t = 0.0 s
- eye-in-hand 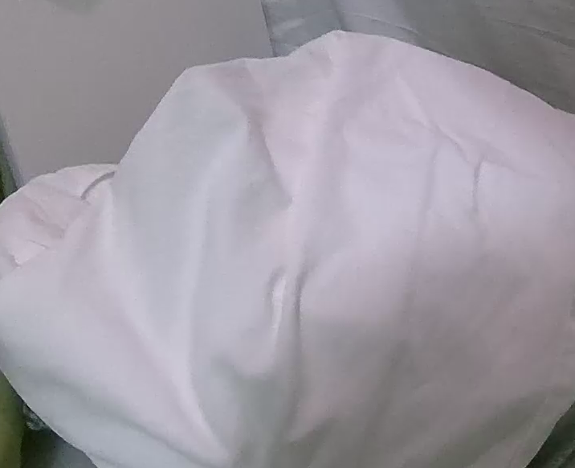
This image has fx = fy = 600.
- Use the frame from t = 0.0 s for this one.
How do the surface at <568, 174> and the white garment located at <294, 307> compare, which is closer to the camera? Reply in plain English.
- Between the surface at <568, 174> and the white garment located at <294, 307>, the one closer to the camera is the white garment located at <294, 307>.
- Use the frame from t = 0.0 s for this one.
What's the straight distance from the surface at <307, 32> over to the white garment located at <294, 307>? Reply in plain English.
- The real-world distance between the surface at <307, 32> and the white garment located at <294, 307> is approximately 49.1 cm.
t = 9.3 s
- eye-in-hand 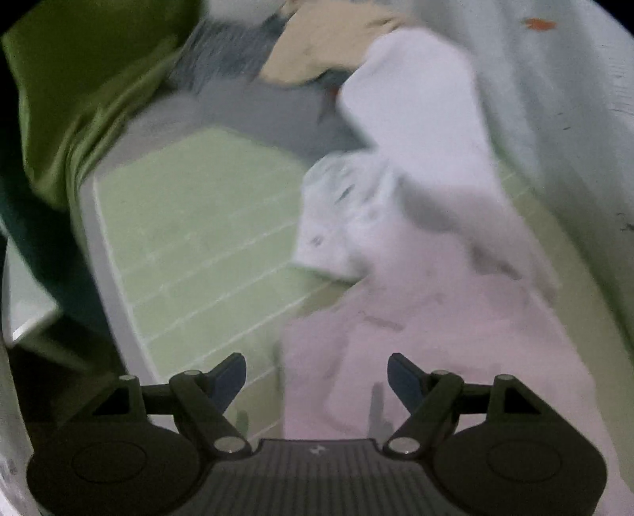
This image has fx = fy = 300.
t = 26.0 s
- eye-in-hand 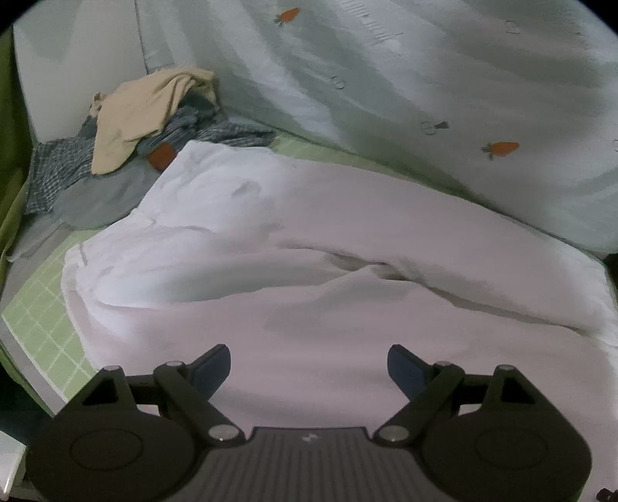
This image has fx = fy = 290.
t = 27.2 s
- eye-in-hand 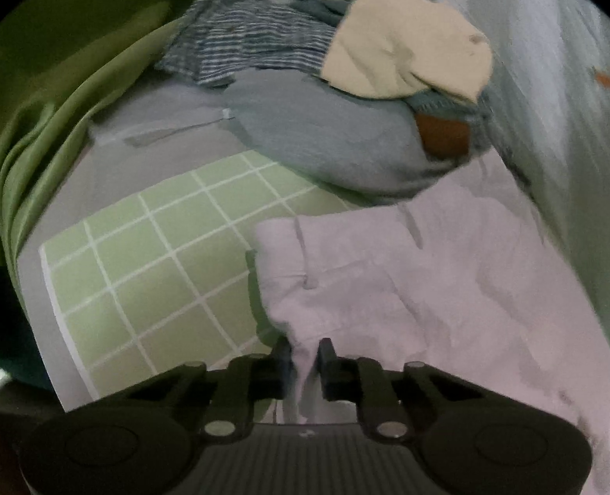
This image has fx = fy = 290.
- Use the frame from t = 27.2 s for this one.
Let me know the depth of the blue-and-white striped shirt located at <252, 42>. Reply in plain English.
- Measured from the camera, the blue-and-white striped shirt located at <252, 42> is 26.7 cm away.
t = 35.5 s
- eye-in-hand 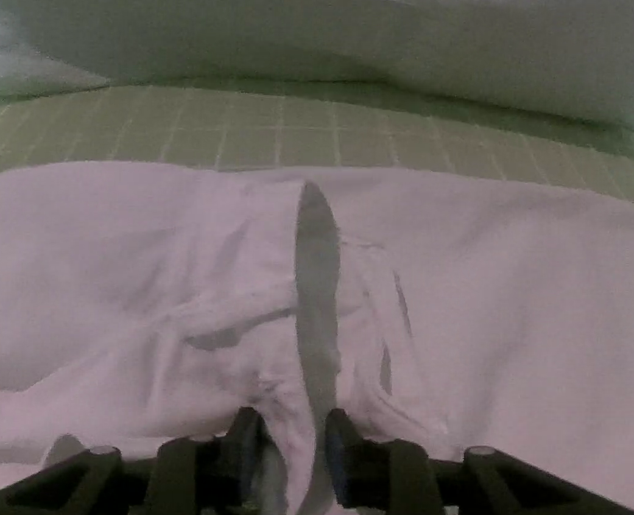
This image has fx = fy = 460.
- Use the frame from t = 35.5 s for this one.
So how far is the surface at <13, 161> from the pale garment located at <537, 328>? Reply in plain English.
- Going straight from the surface at <13, 161> to the pale garment located at <537, 328> covers 38.5 cm.
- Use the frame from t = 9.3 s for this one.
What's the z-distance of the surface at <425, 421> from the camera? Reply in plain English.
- The surface at <425, 421> has a depth from the camera of 6.8 cm.
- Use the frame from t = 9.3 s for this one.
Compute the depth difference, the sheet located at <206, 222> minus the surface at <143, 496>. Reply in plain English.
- Subtracting the depth of the surface at <143, 496> from that of the sheet located at <206, 222> gives 23.7 cm.
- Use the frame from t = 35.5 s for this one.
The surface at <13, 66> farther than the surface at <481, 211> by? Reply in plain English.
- The surface at <13, 66> is more remote from the camera than the surface at <481, 211> by 5.0 cm.
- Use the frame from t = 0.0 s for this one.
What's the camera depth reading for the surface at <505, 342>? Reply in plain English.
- In camera coordinates, the surface at <505, 342> has a depth of 29.2 cm.
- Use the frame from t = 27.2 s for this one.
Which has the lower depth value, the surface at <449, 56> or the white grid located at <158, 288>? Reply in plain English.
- Looking at the surface at <449, 56> and the white grid located at <158, 288>, the camera sits closer to the white grid located at <158, 288>.
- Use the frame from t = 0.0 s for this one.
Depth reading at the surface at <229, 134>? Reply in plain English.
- Judging by eye, the surface at <229, 134> is 34.2 cm from the camera.
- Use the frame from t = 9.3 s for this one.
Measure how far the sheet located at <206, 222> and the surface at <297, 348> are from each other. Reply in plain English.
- Straight-line distance, the sheet located at <206, 222> to the surface at <297, 348>: 15.2 cm.
